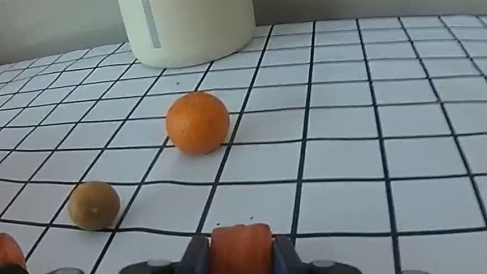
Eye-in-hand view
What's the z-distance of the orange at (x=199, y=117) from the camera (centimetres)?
24.5 cm
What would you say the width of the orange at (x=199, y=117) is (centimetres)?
3.8 cm
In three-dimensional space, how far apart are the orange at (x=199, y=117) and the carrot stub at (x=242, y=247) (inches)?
5.0 in
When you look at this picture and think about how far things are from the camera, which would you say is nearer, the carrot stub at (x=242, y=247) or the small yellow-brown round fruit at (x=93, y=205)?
the carrot stub
